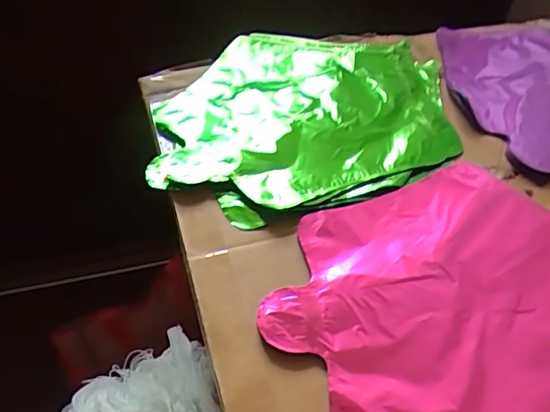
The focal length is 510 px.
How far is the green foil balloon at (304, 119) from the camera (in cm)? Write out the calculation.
Edges: (144, 173), (441, 95)
True size ≈ 27.6 cm
Size in the image = √((441 - 144)² + (173 - 95)²) = 307 px
Distance from the camera = focal length × true size / size in the image = 510 × 27.6 / 307 = 45.9 cm
